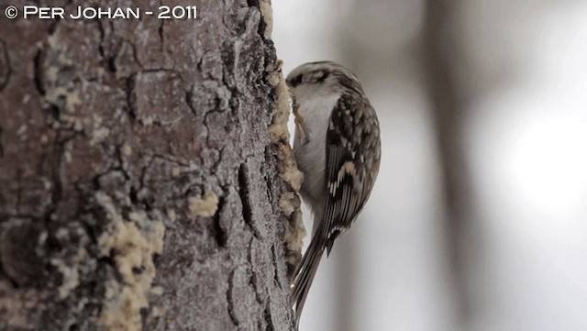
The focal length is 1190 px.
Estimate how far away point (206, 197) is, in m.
0.34
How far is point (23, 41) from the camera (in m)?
0.32
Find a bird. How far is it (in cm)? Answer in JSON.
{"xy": [331, 158], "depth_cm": 50.6}
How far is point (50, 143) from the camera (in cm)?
32.0
